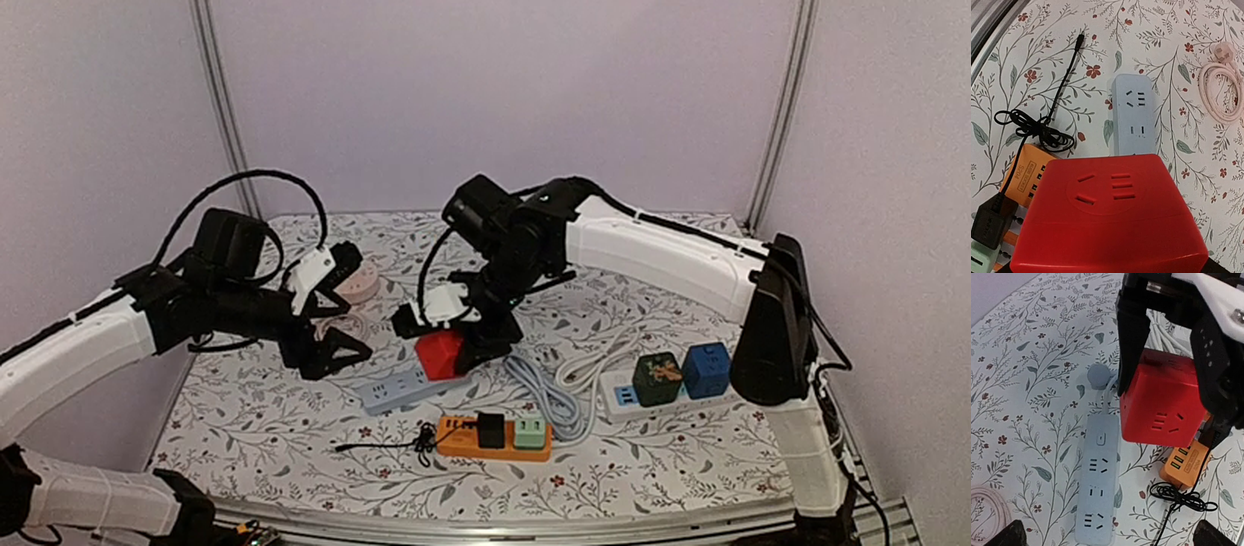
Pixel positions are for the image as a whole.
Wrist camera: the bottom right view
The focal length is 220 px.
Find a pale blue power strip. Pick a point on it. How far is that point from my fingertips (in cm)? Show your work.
Where the fingertips would meet: pixel (1109, 535), depth ≈ 9.3 cm
Pale blue power strip: pixel (1096, 486), depth ≈ 26.0 cm
Ahead = object depth - fingertip depth = 26.0 - 9.3 = 16.7 cm
Right of the fingertips ≈ -1.6 cm
Down from the fingertips ≈ 2.6 cm
Total distance = sqrt(ahead^2 + right^2 + down^2) = sqrt(16.7^2 + (-1.6)^2 + 2.6^2) = 17.0 cm
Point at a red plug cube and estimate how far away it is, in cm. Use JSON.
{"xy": [1162, 409], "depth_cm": 14.8}
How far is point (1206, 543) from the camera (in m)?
0.079
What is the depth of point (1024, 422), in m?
0.335
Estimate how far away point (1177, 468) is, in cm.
26.3
